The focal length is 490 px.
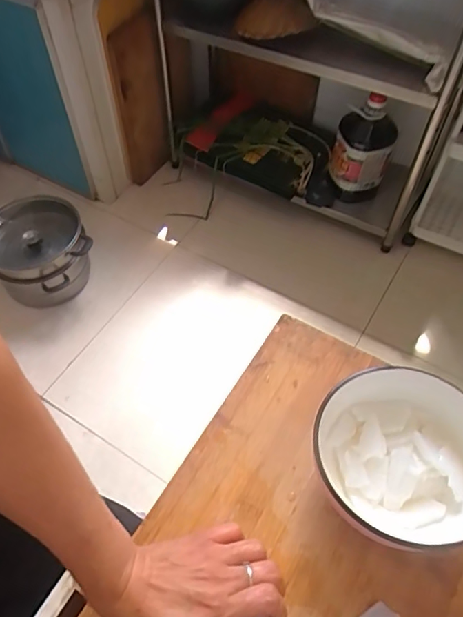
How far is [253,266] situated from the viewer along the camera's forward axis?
66.24 inches

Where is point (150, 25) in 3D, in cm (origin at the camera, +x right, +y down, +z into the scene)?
(-21.9, -74.9, 129.3)

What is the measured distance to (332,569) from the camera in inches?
16.16

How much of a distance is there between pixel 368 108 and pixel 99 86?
2.352 ft

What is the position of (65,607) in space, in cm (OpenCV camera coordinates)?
(-16.9, 30.1, 48.8)

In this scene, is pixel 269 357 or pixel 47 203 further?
pixel 47 203

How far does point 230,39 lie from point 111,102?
39.8 centimetres

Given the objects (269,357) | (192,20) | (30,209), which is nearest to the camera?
(269,357)

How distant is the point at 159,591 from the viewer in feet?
1.151

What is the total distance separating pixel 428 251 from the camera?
145.1cm

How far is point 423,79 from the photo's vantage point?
1.047m

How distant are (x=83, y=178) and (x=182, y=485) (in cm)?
135.9

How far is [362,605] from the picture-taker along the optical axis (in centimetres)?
39.7

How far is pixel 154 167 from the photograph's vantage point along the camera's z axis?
1637 mm

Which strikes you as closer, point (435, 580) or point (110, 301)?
point (435, 580)

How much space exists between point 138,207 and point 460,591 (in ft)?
4.726

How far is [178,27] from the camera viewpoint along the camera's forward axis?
50.18 inches

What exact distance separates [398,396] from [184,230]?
1244 mm

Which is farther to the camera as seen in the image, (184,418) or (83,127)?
(83,127)

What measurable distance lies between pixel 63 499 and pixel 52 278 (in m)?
1.072

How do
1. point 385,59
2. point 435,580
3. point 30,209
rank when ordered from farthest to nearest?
1. point 30,209
2. point 385,59
3. point 435,580

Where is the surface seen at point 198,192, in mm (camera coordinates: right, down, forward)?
(-115, -386, 1643)

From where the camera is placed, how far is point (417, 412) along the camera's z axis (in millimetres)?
451
